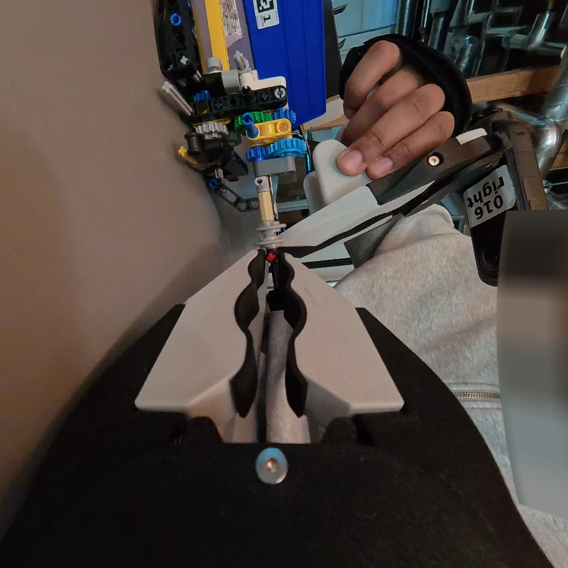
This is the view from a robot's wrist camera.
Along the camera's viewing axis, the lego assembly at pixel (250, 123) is 5.0 inches out.
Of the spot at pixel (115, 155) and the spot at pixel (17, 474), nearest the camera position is the spot at pixel (17, 474).
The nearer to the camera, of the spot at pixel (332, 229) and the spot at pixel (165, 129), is the spot at pixel (165, 129).
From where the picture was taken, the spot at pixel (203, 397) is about 2.6 inches away.
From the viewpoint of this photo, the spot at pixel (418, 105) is 6.4 inches away.
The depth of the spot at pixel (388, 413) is 2.5 inches.
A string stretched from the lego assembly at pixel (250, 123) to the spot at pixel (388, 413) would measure 5.1 inches.
